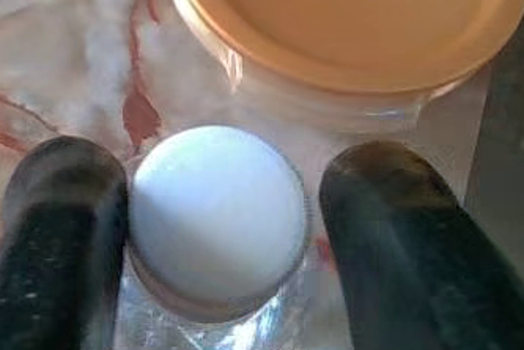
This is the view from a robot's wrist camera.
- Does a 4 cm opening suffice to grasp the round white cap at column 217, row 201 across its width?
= yes
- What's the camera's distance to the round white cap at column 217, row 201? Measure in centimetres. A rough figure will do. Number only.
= 10
